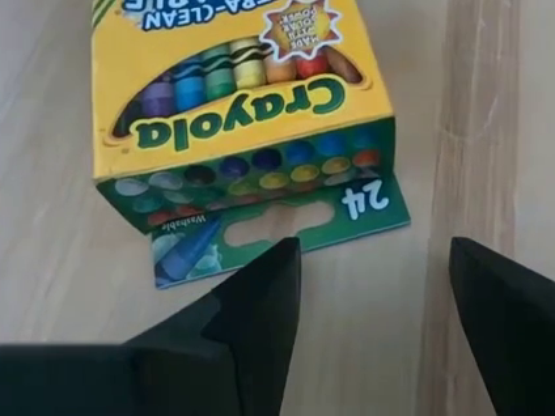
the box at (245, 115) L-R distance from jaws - left 3 cm
